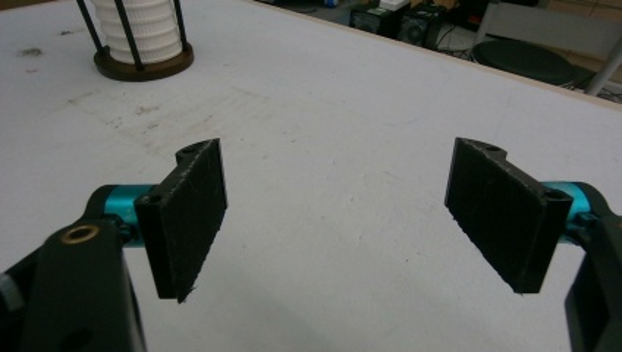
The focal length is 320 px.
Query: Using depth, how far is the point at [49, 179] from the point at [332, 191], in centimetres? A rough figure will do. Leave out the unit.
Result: 21
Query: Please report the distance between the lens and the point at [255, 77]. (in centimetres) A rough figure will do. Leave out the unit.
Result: 36
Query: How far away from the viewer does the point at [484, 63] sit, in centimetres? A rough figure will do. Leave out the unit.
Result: 100
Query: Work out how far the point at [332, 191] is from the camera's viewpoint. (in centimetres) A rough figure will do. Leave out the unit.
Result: 24
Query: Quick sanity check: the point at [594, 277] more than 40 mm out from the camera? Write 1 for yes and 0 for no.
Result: 1
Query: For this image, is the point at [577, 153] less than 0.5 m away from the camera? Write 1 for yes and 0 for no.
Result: 1
